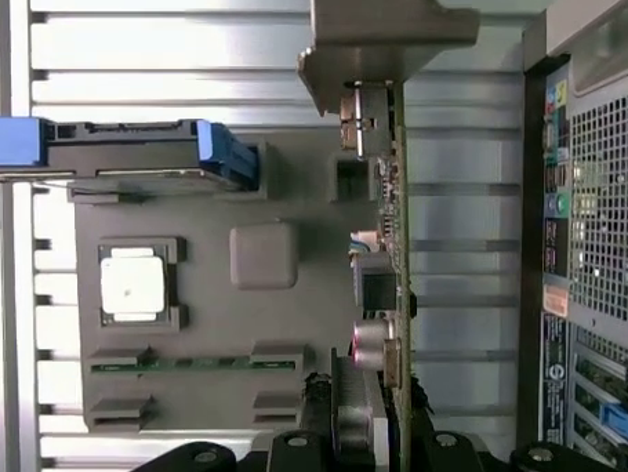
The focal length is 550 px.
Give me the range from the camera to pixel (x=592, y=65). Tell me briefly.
Roughly 29.4cm.
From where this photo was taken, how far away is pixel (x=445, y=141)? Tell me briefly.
Pixel (x=445, y=141) sits about 37.8cm away.
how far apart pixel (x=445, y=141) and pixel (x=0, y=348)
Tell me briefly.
Just about 35.0cm.
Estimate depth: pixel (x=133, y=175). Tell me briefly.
23.9cm from the camera.
